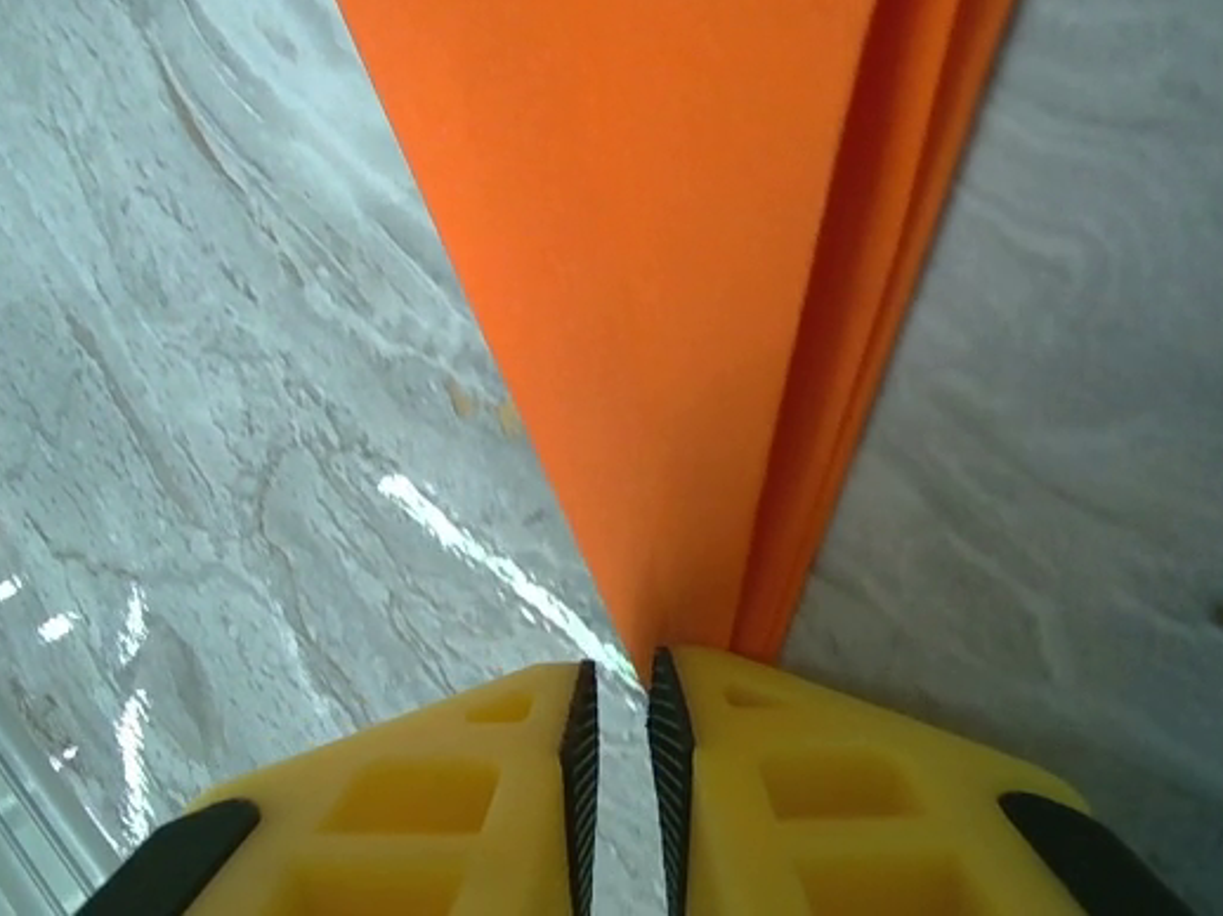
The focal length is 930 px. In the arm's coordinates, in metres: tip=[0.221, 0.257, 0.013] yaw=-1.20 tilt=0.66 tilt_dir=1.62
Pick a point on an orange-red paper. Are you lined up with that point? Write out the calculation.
Orange-red paper: at (676, 24)
Spot straight below the gripper: (645, 685)
Gap right in the image ≈ 0.006 m
Gap up in the image ≈ 0.064 m
Image right, in the arm's axes = (cos(yaw), sin(yaw)) = (cos(-1.20), sin(-1.20)) = (0.362, -0.932)
Image up, in the arm's axes = (-sin(yaw), cos(yaw)) = (0.932, 0.362)
Move = gap right × image right + gap up × image up = 0.006 × (0.362, -0.932) + 0.064 × (0.932, 0.362) = (0.062, 0.018) m
Goal = tip + move = (0.221, 0.257) + (0.062, 0.018) = (0.283, 0.275) m
Length of the move = √(0.062² + 0.018²) = 0.065 m
Lined up (within 0.02 m)? 0.065 ≥ 0.02, so no
